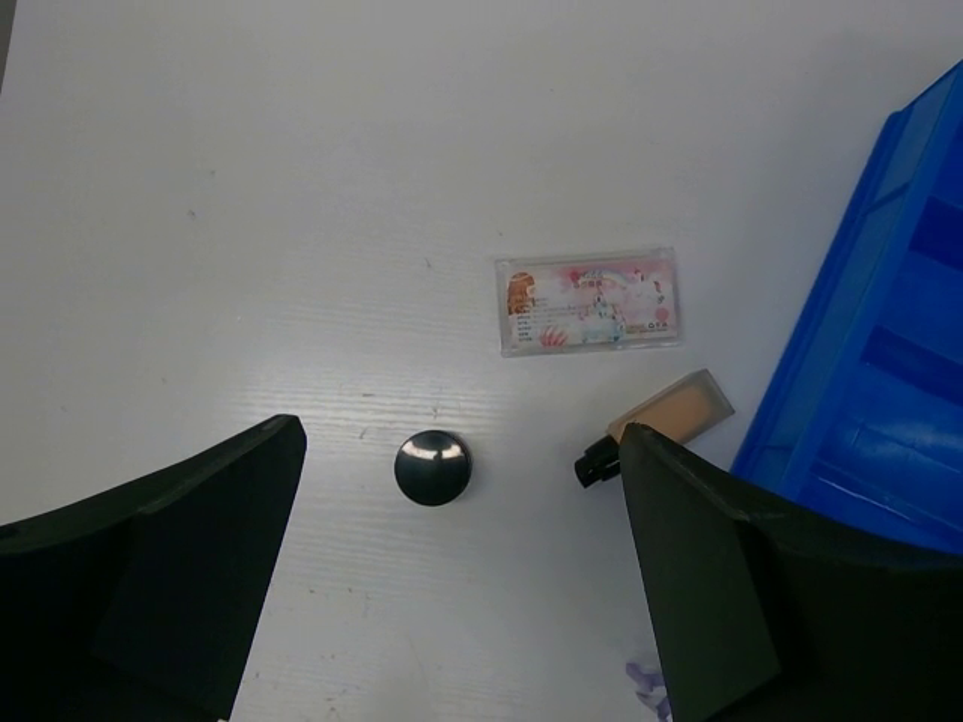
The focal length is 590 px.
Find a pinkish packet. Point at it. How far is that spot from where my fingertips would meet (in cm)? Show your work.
Where the fingertips would meet: at (457, 432), depth ≈ 14.9 cm
Pinkish packet: at (577, 301), depth ≈ 38.7 cm
Ahead = object depth - fingertip depth = 38.7 - 14.9 = 23.8 cm
Right of the fingertips ≈ 6.8 cm
Down from the fingertips ≈ -5.9 cm
Distance = √(ahead² + right² + down²) = √(23.8² + 6.8² + (-5.9)²) = 25.4 cm
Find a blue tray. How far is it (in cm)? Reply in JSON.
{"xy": [853, 436], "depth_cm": 36.8}
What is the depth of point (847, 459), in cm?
36.7
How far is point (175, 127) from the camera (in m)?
0.416
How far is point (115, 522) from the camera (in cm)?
7.9
